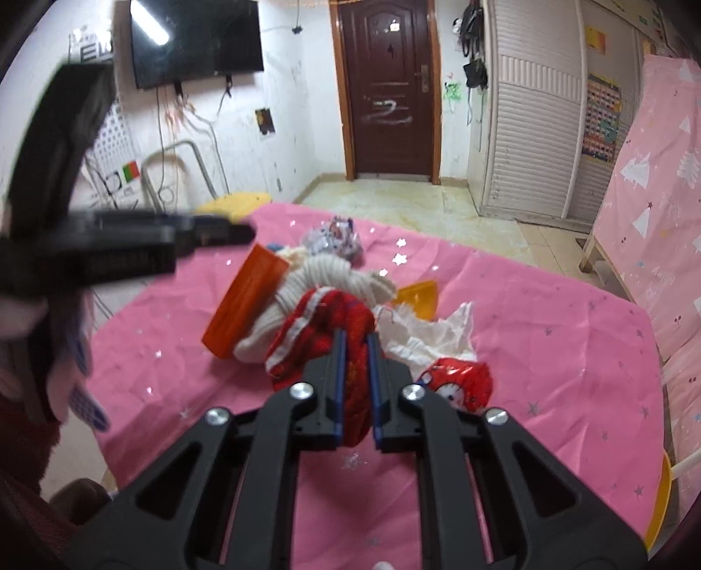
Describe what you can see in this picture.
A black gripper reaches over a table with a pink, star-patterned cover, where a pile of items includes a red cloth, a white knitted cloth, an orange object and some crumpled wrappers. Another dark gripper is at the left, seemingly held by a hand. Behind the table are a dark brown door, a wall-mounted screen and a white slatted wardrobe.
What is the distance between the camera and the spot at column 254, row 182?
Somewhere near 1.53 metres.
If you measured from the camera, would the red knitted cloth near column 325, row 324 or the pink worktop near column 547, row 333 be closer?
Closer: the red knitted cloth
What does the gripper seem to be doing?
It seems to be picking up a red cloth from a pile of mixed items.
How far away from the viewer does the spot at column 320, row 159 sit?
It's 2.45 metres away.
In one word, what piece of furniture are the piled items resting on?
Table
